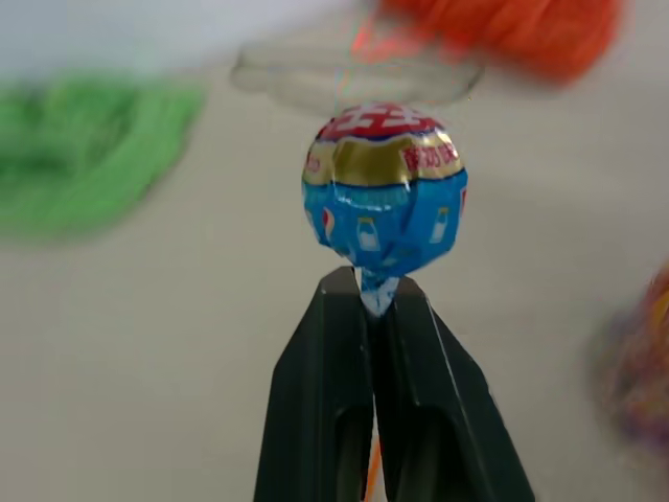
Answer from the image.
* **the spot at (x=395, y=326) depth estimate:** 7 centimetres
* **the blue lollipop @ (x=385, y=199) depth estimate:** 7 centimetres
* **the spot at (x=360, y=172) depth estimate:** 7 centimetres
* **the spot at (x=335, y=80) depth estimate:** 48 centimetres
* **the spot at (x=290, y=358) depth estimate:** 7 centimetres
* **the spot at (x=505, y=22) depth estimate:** 45 centimetres
